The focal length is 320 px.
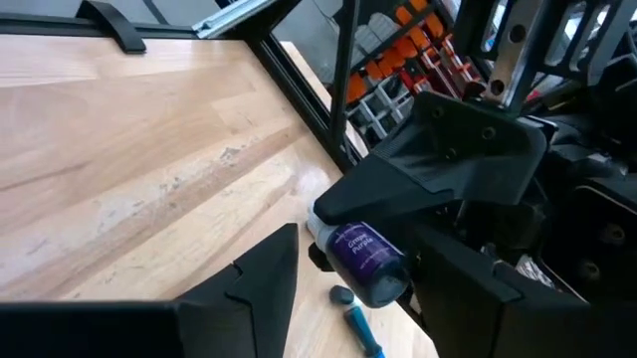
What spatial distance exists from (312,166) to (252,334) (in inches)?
16.91

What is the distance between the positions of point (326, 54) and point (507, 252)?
3389 mm

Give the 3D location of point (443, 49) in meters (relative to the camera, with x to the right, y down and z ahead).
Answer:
(0.789, -0.843, 2.056)

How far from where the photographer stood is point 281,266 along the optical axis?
8.0 centimetres

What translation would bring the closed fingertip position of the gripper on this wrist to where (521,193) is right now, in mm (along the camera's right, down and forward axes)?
(65, -14, 12)

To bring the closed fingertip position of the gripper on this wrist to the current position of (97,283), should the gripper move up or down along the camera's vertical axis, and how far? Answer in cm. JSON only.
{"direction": "down", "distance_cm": 4.7}

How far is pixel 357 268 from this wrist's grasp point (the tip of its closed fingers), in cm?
1.7

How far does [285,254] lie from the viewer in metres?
0.083

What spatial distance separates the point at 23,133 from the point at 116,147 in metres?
0.057

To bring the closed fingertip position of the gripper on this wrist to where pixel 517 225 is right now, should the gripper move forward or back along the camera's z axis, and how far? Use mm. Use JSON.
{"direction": "forward", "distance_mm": 34}

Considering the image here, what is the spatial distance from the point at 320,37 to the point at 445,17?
164.8 cm

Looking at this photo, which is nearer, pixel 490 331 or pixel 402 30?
pixel 490 331

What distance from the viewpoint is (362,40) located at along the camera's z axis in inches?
95.62

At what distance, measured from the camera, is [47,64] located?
25.1cm

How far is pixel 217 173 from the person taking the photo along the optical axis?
0.331 m

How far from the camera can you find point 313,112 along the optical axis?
541mm

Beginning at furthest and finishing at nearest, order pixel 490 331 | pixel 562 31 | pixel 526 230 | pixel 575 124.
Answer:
pixel 575 124 → pixel 526 230 → pixel 562 31 → pixel 490 331

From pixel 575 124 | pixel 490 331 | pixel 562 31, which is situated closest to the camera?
pixel 490 331

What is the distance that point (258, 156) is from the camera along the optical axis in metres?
0.399

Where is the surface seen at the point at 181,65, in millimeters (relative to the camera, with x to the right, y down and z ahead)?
(-161, -135, 374)

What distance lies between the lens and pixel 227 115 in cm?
39.2

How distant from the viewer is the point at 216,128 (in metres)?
0.365

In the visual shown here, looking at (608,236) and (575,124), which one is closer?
(608,236)

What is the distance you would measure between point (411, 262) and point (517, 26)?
98 mm

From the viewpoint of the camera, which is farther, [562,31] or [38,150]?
[38,150]

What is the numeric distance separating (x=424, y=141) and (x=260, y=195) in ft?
0.831

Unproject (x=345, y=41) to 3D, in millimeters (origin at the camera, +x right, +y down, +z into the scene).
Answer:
(38, -208, 478)
